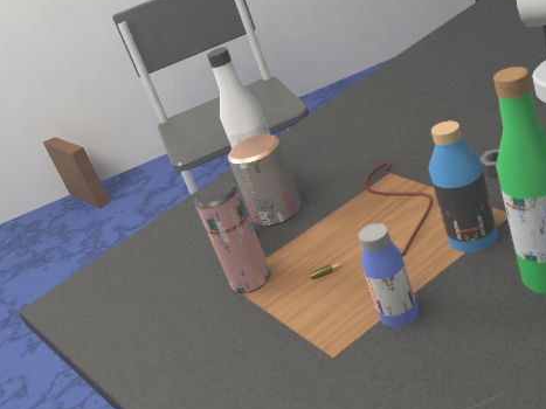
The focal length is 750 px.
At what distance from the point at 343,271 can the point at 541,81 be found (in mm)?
434

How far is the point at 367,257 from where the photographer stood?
29.85 inches

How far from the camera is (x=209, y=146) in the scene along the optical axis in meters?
2.211

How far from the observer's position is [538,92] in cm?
108.8

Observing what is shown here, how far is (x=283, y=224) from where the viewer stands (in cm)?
103.8

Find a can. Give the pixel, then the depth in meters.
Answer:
(233, 236), 0.884 meters

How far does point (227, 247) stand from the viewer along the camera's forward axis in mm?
891

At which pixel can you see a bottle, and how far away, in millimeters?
(461, 191), 811 millimeters

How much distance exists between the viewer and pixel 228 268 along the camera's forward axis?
911mm

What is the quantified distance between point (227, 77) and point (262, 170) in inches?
5.61

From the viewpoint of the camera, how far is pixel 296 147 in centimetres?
123.2

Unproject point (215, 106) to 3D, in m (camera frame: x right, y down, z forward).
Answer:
(-0.191, -0.325, 2.479)

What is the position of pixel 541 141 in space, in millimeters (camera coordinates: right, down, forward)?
(247, -58, 685)

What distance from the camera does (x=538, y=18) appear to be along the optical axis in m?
1.018
